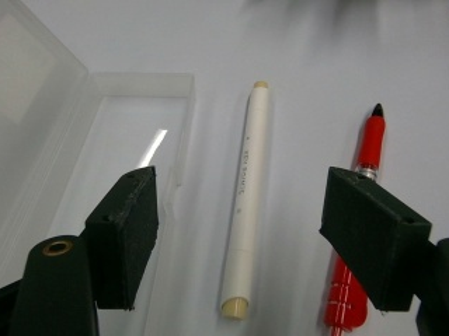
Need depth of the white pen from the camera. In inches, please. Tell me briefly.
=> The white pen sits about 6.2 inches away.
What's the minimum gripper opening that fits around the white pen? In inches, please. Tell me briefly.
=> My estimate is 0.5 inches.
